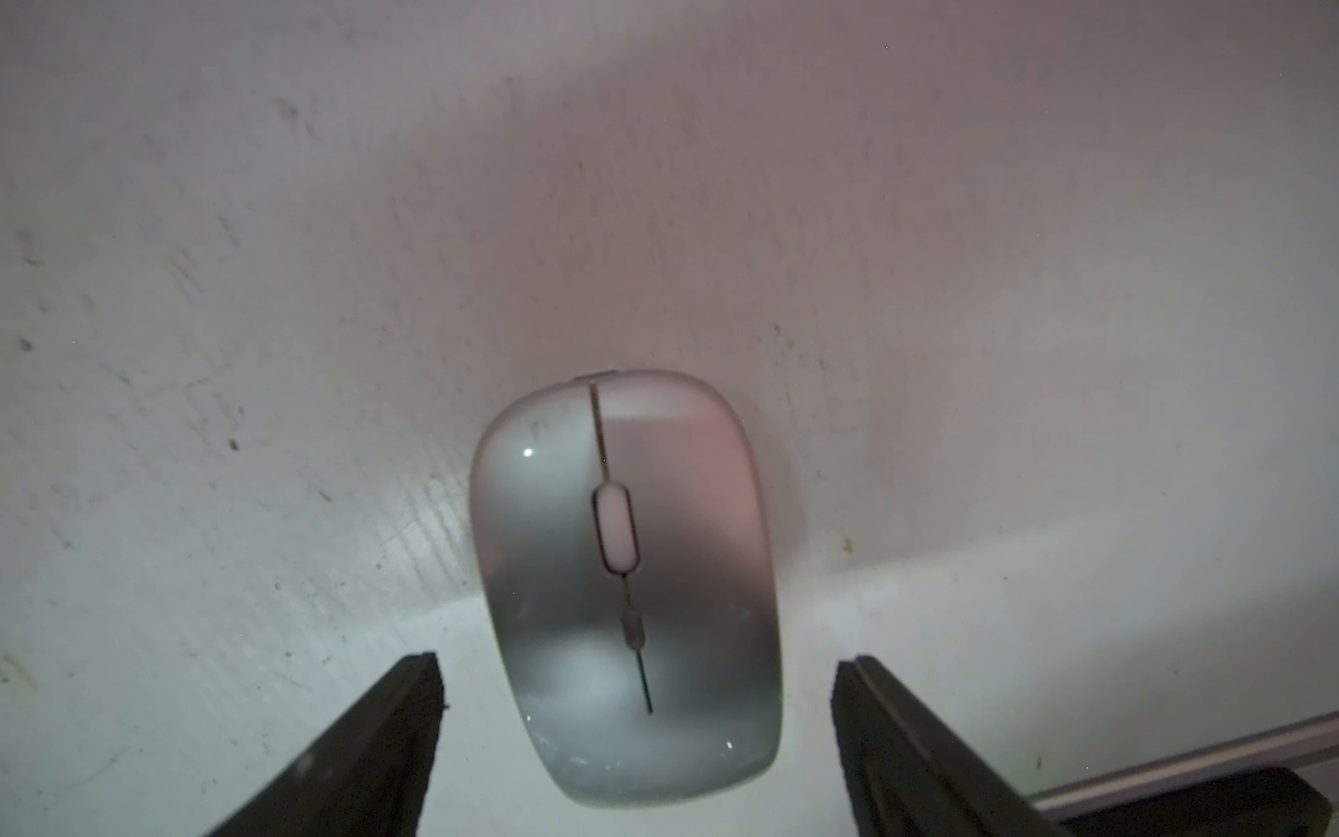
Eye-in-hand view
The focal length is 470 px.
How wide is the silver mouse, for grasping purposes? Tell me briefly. About 5.7 cm across.
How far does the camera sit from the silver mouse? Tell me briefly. Roughly 9.0 cm from the viewpoint.
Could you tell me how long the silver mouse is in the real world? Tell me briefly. Roughly 9.2 cm.
